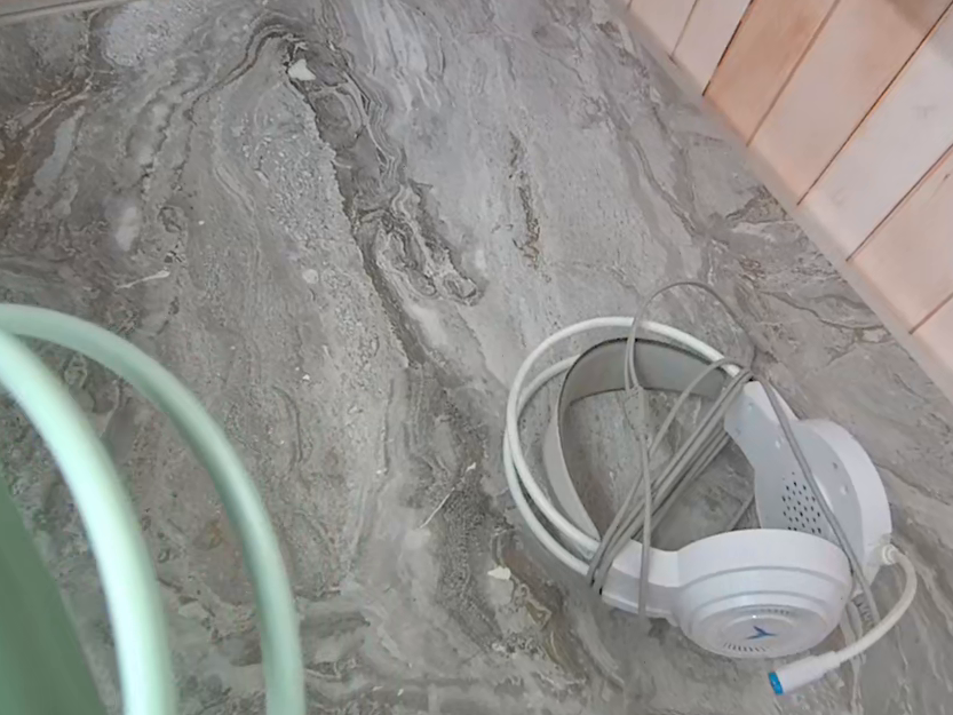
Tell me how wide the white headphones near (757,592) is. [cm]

About 22.4 centimeters.

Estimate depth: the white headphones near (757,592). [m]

0.373 meters, roughly.

